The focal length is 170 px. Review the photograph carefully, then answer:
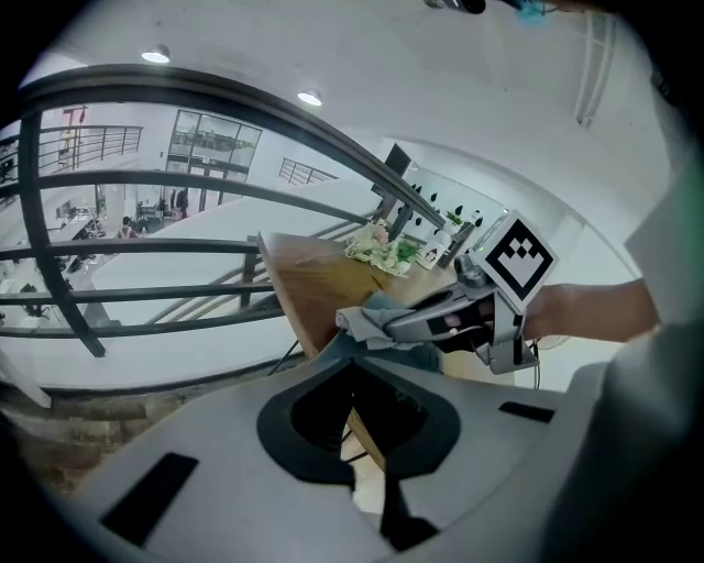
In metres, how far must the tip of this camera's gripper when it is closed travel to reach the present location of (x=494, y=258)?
0.134

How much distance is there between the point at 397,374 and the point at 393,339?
11.7 centimetres

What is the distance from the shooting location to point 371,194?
260.3cm

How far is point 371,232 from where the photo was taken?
0.444m

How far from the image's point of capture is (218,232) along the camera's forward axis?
1488 mm

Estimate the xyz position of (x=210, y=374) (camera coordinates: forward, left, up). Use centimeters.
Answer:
(57.7, 65.5, -45.1)

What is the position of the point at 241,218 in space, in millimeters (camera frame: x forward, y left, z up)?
(1585, 1200, 669)

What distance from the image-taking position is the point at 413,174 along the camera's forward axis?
13.421 feet

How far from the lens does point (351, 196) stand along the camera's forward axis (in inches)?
93.32

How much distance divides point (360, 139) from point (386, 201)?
1962 mm

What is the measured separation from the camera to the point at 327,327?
0.200 metres

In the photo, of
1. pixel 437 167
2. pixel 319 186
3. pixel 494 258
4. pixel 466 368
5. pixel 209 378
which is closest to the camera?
pixel 494 258

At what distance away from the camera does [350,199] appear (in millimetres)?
2397

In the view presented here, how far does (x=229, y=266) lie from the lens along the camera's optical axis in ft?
5.780

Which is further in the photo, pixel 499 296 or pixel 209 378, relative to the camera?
pixel 209 378

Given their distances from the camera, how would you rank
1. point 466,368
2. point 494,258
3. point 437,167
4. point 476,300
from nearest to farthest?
point 494,258 < point 476,300 < point 466,368 < point 437,167

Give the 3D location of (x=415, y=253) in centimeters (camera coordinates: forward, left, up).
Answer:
(45.8, -18.8, 7.3)

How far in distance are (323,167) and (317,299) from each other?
4.845 m

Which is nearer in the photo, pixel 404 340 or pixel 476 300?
pixel 476 300

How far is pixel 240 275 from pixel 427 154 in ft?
15.498

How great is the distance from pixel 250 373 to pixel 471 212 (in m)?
4.726

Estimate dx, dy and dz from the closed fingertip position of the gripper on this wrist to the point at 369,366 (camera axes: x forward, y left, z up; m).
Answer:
(-0.018, -0.003, 0.000)

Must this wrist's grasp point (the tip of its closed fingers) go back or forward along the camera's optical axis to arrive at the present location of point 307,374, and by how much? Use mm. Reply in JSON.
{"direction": "back", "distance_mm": 29}

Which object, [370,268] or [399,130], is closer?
[370,268]

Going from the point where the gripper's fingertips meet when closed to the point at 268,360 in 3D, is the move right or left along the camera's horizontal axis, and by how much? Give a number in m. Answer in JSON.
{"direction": "left", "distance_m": 0.447}

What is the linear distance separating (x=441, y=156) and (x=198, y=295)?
4751mm

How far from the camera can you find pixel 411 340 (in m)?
0.177
